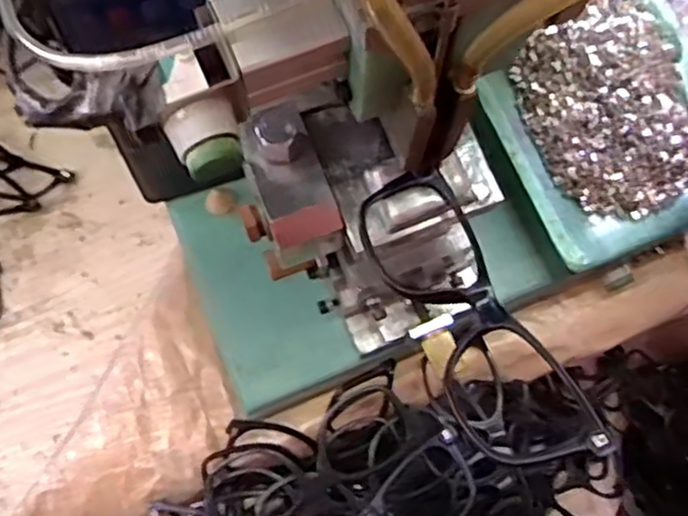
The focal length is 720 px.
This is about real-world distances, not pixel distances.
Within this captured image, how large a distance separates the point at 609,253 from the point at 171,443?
0.972 ft

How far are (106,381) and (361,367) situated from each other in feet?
0.54

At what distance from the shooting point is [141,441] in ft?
1.48

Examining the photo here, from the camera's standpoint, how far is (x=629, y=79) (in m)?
0.46

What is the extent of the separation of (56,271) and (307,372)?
20.3 centimetres

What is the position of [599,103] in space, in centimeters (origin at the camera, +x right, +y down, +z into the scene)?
(16.3, -9.8, 45.5)

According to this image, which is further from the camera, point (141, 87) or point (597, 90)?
point (597, 90)

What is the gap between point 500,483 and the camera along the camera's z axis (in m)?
0.44

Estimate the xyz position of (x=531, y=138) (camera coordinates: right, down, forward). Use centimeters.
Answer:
(11.9, -7.6, 45.3)

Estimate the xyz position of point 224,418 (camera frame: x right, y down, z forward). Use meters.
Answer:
(-0.077, 0.104, 0.464)

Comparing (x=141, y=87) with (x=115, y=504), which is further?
(x=115, y=504)

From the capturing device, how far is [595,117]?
454 millimetres

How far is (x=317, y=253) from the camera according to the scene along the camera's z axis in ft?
1.30

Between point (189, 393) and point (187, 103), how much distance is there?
0.885 feet

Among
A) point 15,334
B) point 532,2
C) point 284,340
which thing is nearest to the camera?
point 532,2

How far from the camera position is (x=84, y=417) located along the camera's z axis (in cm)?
45.0

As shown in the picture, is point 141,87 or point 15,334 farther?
point 15,334

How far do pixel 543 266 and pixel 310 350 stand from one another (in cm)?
15.8

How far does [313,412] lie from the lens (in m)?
0.47

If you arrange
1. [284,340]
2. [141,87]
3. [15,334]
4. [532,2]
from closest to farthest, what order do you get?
1. [532,2]
2. [141,87]
3. [284,340]
4. [15,334]

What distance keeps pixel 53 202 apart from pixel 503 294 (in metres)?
0.32

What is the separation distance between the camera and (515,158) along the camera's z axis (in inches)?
17.61

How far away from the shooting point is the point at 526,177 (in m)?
0.44
